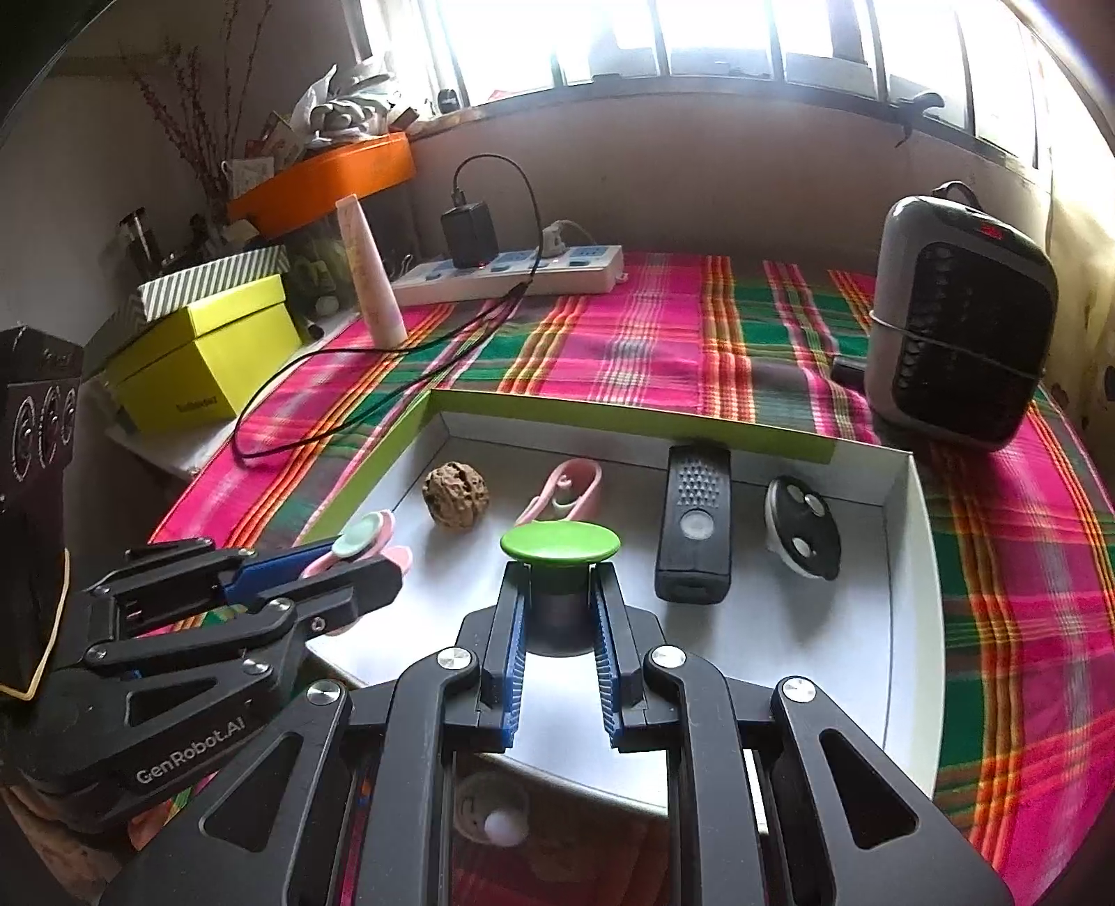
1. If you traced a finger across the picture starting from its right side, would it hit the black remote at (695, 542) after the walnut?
no
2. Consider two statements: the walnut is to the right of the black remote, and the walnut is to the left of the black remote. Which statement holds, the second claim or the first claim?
the second claim
